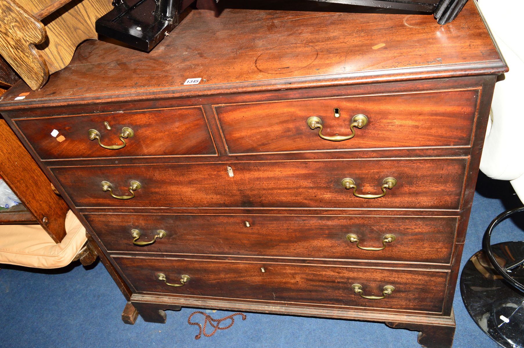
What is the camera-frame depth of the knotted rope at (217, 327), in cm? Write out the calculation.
Edge pixels: (192, 324), (242, 313)
True size across the line of sight ≈ 24.8 cm
Size in the image = √((242 − 192)² + (324 − 313)²) = 51 px
Focal length ≈ 390 px
Distance from the camera = focal length × true size / size in the image = 390 × 24.8 / 51 = 189.6 cm
